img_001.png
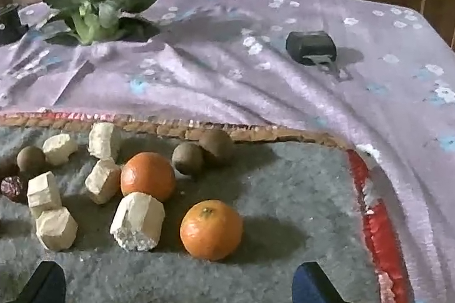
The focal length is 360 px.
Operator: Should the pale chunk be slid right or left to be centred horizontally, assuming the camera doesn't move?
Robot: right
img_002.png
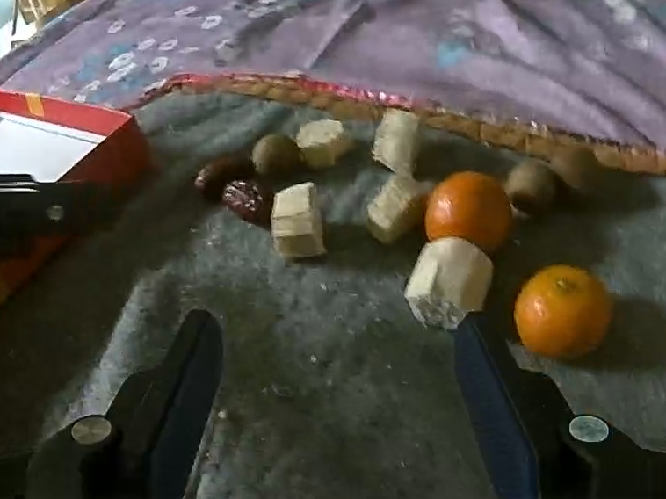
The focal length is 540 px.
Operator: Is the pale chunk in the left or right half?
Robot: right
